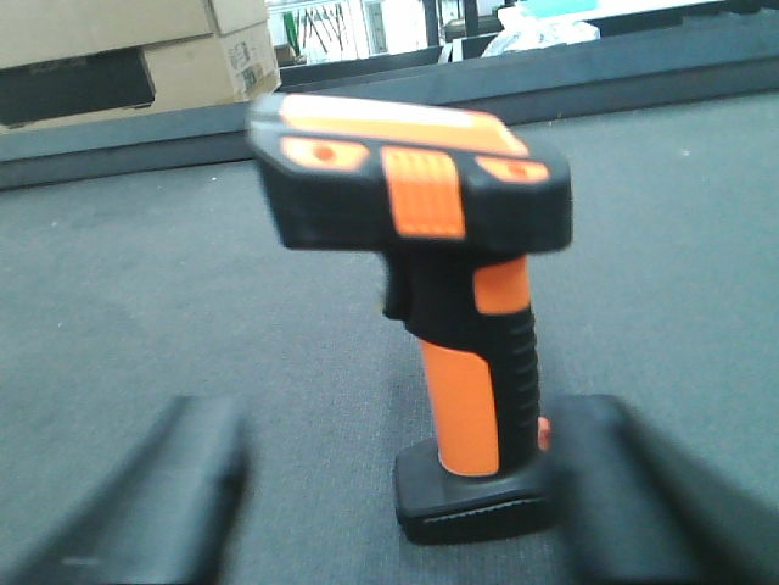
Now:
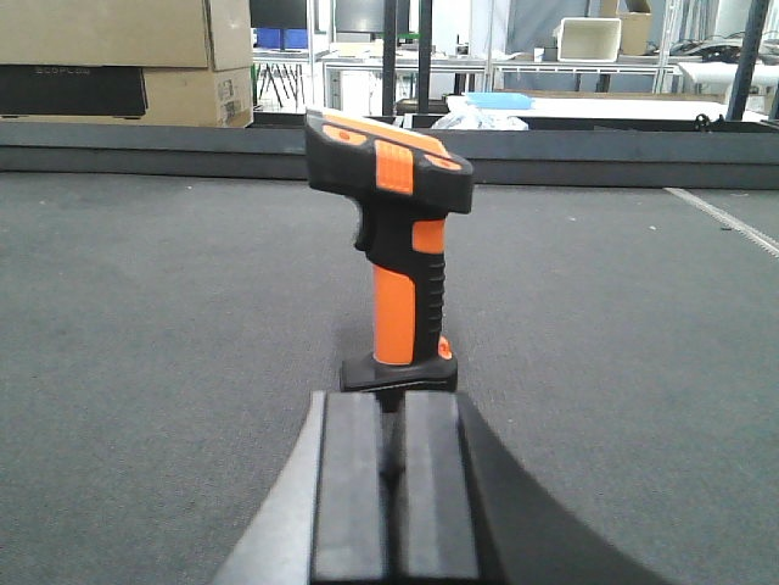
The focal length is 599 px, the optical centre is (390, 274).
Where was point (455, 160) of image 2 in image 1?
[534, 155]
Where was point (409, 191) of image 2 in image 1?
[459, 233]
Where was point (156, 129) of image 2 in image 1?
[169, 116]
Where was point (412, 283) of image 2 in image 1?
[483, 362]
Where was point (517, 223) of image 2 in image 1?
[612, 171]
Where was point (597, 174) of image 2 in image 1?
[705, 84]
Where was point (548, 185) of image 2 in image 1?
[642, 108]
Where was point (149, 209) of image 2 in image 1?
[167, 215]
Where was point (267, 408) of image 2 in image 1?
[295, 545]
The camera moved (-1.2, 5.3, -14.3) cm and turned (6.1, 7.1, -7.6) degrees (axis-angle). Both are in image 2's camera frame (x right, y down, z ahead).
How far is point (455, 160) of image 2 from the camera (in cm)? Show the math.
In image 1: (534, 155)
Lens distortion: small
Corrected for the turn = (534, 155) rotated by (-6.1, -7.1, 7.6) degrees = (466, 236)
Disparity in y = 236 - 160 = 76 px
Pixels from centre = 236 - 274 = -38 px
Depth = (focal length * move down - pixels from centre * move ahead) / disparity = (599 * 5.3 - (-38) * (-14.3)) / 76 = (3174.7 - 543.4) / 76 = 2631.3 / 76 = 34.6 cm
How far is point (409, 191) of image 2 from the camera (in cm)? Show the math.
In image 1: (459, 233)
Lens distortion: small
Corrected for the turn = (459, 233) rotated by (-6.1, -7.1, 7.6) degrees = (385, 301)
Disparity in y = 301 - 191 = 110 px
Pixels from centre = 301 - 274 = 27 px
Depth = (focal length * move down - pixels from centre * move ahead) / disparity = (599 * 5.3 - 27 * (-14.3)) / 110 = (3174.7 - (-386.1)) / 110 = 3560.8 / 110 = 32.4 cm
